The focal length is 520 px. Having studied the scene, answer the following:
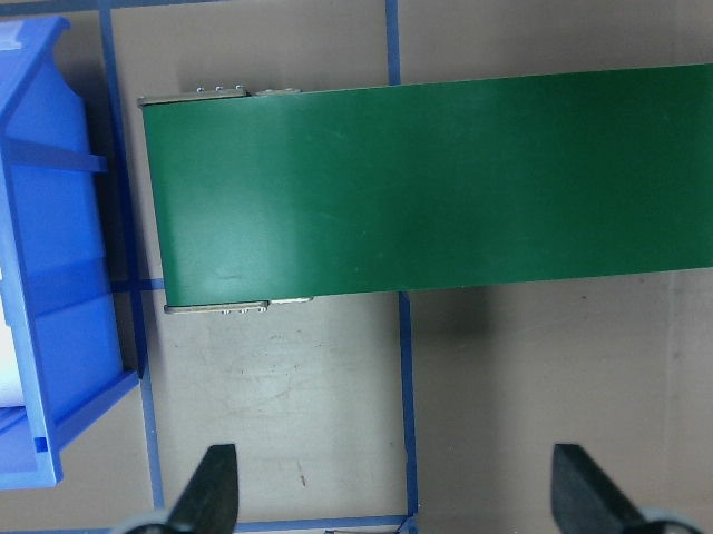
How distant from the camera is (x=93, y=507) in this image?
48.9cm

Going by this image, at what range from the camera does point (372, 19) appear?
17.03 inches

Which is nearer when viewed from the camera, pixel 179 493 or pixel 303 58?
pixel 303 58

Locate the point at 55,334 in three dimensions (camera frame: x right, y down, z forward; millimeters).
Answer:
(-217, 47, 368)

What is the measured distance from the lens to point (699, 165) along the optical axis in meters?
0.380

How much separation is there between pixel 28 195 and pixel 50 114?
7.6 centimetres

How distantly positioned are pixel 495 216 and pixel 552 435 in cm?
22.9

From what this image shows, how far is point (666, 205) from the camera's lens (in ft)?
1.258

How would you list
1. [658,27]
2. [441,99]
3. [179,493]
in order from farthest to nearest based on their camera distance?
[179,493]
[658,27]
[441,99]

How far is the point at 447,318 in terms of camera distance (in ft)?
1.526

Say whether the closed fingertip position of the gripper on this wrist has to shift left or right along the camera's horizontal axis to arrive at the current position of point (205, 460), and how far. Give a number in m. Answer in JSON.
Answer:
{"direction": "left", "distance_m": 0.052}

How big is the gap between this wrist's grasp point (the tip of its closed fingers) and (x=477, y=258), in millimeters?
249

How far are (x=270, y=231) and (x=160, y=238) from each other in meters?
0.082

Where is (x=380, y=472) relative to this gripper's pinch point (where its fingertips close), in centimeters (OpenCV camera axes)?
(0.7, 13.3, 32.4)

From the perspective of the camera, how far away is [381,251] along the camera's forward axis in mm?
388

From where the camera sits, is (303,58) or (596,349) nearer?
(303,58)

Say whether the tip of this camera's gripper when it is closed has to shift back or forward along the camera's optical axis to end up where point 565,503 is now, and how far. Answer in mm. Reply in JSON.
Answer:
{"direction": "back", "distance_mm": 24}

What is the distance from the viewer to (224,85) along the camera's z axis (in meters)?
0.440

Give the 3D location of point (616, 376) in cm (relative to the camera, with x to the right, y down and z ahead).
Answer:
(23.5, 9.8, 47.2)

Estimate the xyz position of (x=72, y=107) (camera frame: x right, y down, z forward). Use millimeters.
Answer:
(-231, -131, 416)

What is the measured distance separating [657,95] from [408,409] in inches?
12.80

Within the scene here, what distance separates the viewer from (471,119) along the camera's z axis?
0.377 metres

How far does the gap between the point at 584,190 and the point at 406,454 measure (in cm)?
28.0

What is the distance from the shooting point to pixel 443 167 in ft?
1.251

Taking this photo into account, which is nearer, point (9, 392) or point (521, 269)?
point (521, 269)

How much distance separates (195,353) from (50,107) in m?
0.230

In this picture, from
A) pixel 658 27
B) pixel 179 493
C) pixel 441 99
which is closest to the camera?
pixel 441 99
